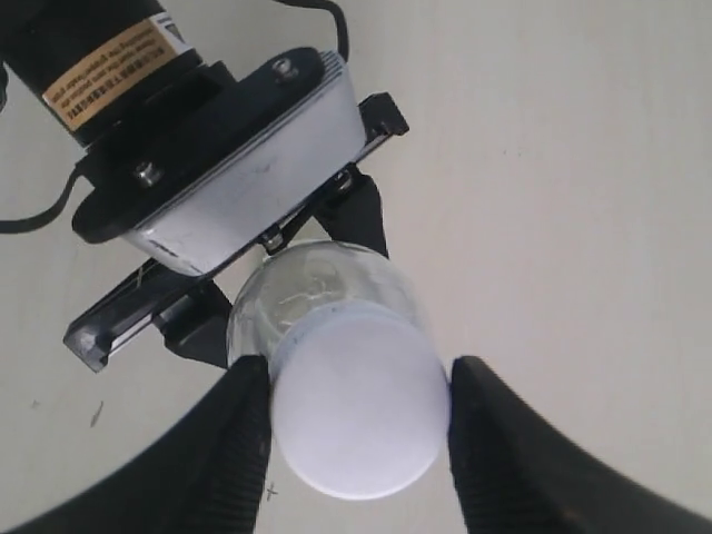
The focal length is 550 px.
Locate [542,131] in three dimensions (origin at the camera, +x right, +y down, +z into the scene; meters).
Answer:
(0.141, -0.085, 0.414)

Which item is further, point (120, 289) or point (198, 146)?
point (120, 289)

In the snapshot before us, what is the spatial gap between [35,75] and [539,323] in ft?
1.067

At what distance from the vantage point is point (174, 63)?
0.191m

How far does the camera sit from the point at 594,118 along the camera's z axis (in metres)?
0.428

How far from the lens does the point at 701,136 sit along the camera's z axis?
44.8 centimetres

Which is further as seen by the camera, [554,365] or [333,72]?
[554,365]

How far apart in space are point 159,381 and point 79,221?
19.4 centimetres

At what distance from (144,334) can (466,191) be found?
0.231 m

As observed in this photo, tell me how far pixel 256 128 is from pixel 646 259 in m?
0.366

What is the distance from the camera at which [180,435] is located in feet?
0.269

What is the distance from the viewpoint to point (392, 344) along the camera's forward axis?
0.111m

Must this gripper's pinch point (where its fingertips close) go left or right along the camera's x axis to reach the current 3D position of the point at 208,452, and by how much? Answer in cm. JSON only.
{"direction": "left", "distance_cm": 2.2}

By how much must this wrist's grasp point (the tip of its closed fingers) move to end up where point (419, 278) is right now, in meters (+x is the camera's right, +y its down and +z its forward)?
(0.042, -0.011, 0.247)

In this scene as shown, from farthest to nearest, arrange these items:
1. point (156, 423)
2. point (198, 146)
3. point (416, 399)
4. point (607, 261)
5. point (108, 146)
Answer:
point (607, 261)
point (156, 423)
point (108, 146)
point (198, 146)
point (416, 399)

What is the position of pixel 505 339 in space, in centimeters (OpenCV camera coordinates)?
(10.2, 6.4, 37.3)

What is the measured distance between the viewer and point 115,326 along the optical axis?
214 millimetres

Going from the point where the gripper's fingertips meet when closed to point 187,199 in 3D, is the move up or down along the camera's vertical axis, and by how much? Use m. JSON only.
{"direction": "up", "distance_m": 0.045}

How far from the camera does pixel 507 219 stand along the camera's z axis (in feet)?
1.287

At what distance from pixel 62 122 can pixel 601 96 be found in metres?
0.388

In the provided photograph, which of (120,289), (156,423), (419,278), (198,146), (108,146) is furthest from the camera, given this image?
(419,278)

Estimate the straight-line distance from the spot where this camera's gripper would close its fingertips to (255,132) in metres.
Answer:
0.071

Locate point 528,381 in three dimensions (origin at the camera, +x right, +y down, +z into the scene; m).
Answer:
(0.118, 0.092, 0.373)

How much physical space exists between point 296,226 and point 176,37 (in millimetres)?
80

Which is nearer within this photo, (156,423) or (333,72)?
(333,72)

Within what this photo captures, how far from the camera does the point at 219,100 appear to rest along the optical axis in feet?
0.497

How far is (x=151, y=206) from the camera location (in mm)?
135
